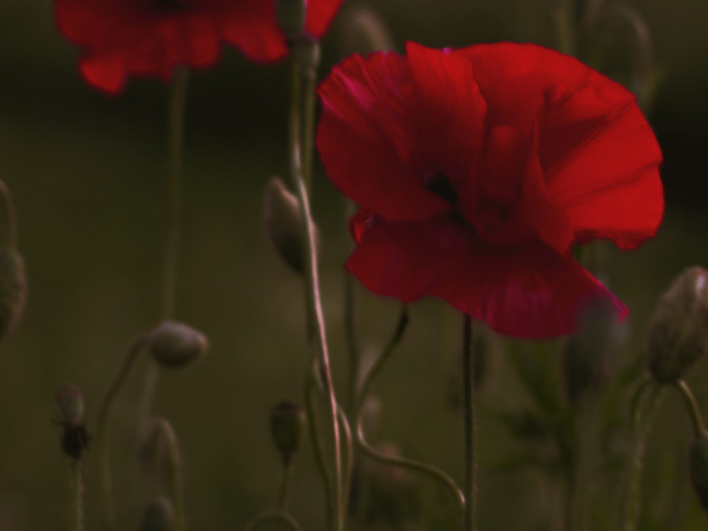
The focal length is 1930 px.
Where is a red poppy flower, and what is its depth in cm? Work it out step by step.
Pixel: (489, 177)
Endpoints: (319, 129), (658, 223)
Apparent size = √((658 − 319)² + (223 − 129)²) = 352 px
Physical size ≈ 7.0 cm
Depth = focal length × physical size / apparent size = 1930 × 7.0 / 352 = 38.4 cm
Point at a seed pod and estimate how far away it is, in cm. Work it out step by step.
Pixel: (683, 323)
Endpoints: (661, 383), (704, 269)
Apparent size = √((704 − 661)² + (383 − 269)²) = 122 px
Physical size ≈ 2.3 cm
Depth = focal length × physical size / apparent size = 1930 × 2.3 / 122 = 36.4 cm
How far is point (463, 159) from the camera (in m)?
0.383
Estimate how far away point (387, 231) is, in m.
0.382
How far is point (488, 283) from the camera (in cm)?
37.3
